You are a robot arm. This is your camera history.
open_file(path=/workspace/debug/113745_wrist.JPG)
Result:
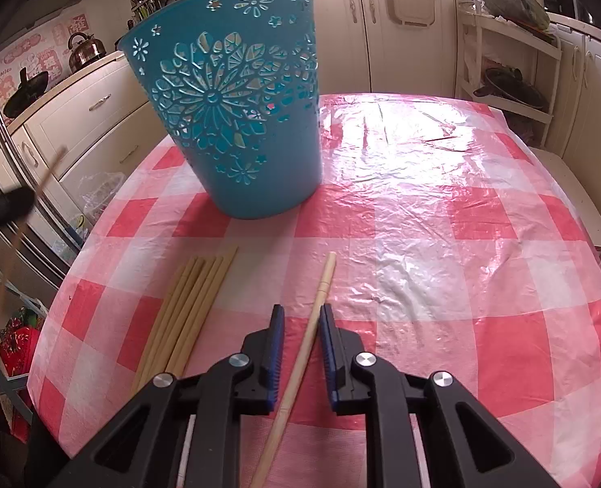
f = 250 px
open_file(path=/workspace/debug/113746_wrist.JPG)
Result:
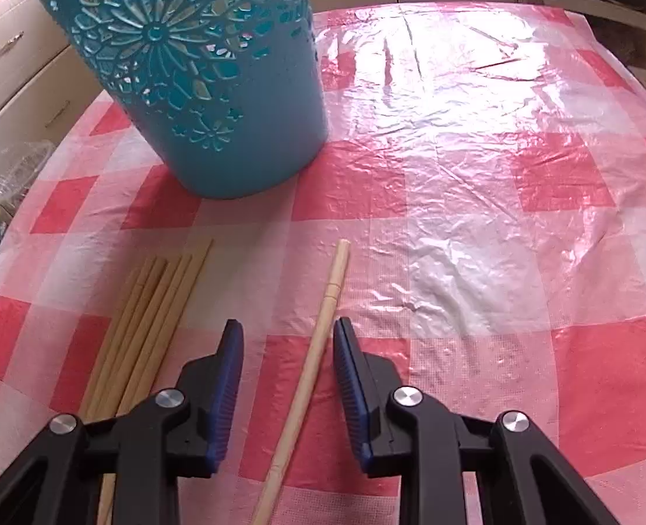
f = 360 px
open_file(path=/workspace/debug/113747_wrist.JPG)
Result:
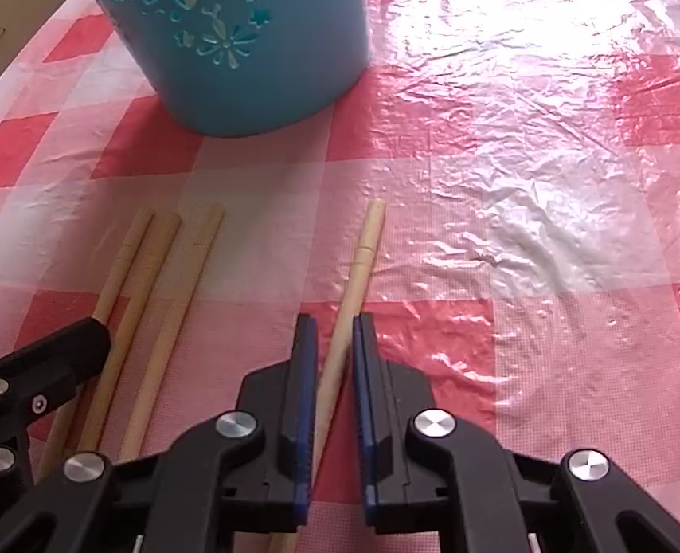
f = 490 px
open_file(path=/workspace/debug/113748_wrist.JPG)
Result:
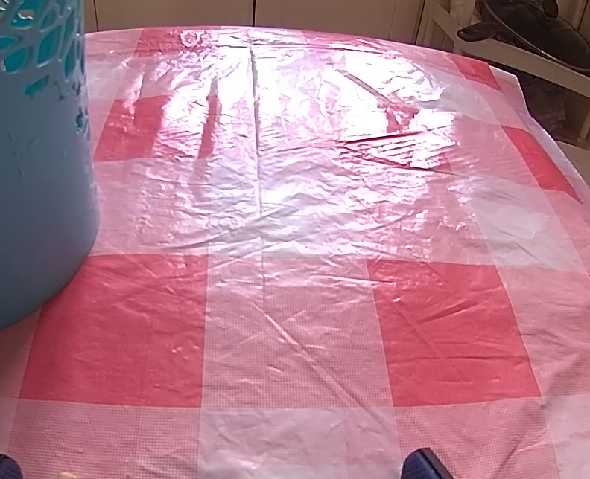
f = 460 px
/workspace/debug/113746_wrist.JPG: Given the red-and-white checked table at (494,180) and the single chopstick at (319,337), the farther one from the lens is the red-and-white checked table.
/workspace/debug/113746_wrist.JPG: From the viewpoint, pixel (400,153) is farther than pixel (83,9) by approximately 0.094 m.
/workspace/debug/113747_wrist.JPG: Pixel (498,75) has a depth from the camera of 0.178 m.
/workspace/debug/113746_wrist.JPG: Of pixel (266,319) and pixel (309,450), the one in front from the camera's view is pixel (309,450).
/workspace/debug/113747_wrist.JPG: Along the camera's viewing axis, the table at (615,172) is 0.142 m out.
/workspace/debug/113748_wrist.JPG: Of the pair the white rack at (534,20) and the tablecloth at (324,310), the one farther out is the white rack.
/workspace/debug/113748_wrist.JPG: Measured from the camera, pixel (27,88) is 0.088 m away.
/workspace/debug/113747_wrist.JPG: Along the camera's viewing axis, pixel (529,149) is 0.155 m out.
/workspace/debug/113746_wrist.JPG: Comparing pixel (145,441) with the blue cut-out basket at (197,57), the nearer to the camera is pixel (145,441).
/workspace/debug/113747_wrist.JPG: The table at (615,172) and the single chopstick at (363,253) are 0.090 m apart.
